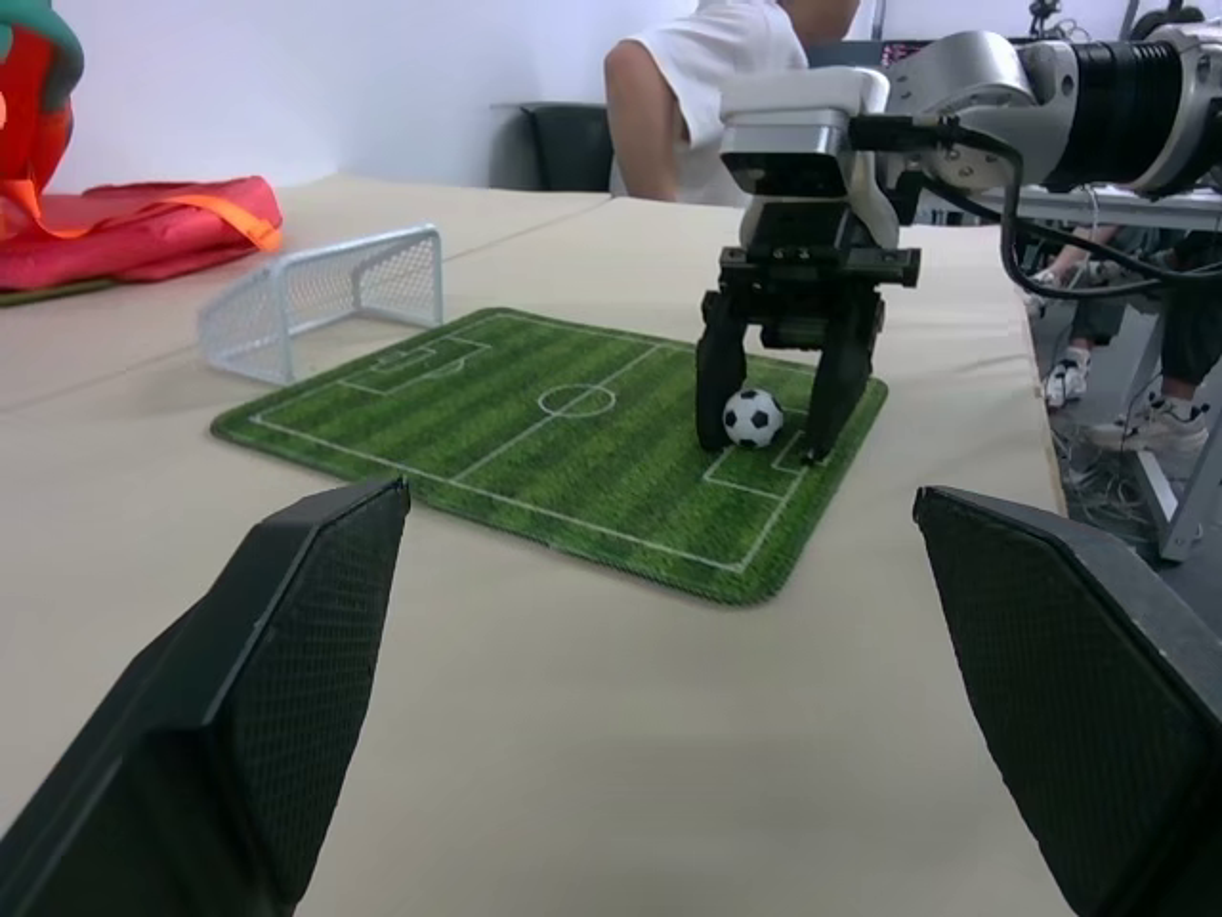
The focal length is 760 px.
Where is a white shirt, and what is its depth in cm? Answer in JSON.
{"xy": [728, 39], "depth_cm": 96.1}
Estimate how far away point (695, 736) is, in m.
0.16
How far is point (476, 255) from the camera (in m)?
0.57
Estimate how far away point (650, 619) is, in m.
0.20
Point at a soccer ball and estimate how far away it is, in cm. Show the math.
Position in the image: (753, 419)
Edges: (724, 419), (783, 419)
Size in pixels = 783 − 724 = 59 px
Physical size ≈ 2.2 cm
Distance from the camera = focal length × physical size / size in pixels = 760 × 2.2 / 59 = 28.3 cm
